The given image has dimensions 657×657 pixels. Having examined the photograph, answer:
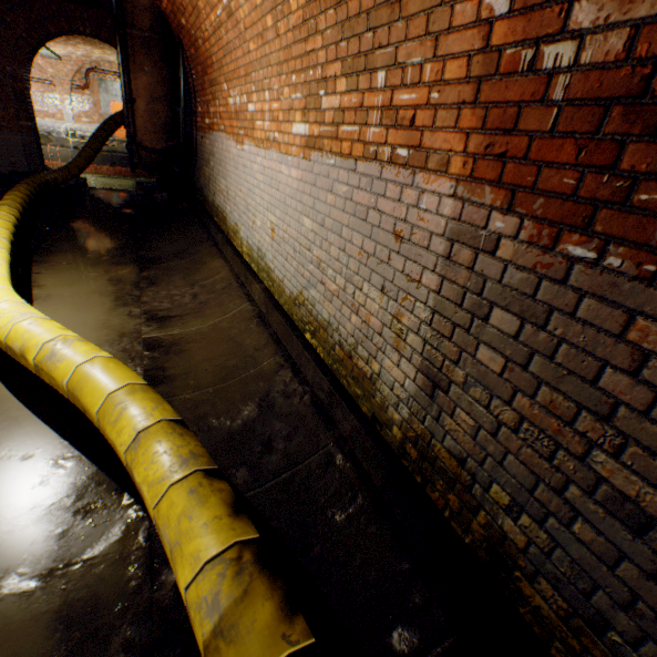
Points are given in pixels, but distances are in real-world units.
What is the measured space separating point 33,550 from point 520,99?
3445 mm

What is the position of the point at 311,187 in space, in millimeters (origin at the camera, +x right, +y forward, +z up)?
(-143, 3021, 1205)

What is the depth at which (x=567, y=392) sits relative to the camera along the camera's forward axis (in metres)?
1.29

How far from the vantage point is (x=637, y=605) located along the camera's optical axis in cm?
117

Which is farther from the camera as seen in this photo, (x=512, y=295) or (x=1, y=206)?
(x=1, y=206)

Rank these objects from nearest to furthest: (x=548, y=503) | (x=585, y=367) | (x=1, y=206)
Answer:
(x=585, y=367), (x=548, y=503), (x=1, y=206)

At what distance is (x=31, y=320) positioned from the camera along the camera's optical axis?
3.06 m

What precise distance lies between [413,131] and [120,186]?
25.3m

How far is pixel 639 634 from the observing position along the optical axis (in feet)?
3.85

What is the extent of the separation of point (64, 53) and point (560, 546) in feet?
85.5

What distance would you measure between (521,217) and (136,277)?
6126 mm

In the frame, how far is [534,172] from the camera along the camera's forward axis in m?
1.30

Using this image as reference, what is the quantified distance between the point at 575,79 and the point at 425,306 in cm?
107

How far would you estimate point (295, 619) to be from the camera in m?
1.46

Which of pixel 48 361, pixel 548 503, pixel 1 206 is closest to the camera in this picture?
pixel 548 503

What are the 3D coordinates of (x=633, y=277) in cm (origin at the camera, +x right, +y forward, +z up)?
(92, 108, 15)

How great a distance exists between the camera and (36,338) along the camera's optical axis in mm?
2879

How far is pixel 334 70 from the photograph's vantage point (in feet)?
7.93

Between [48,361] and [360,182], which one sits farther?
[48,361]

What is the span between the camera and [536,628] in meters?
1.52

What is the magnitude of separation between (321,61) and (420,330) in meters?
2.10

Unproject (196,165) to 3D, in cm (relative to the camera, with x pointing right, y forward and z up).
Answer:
(-336, 896, 415)
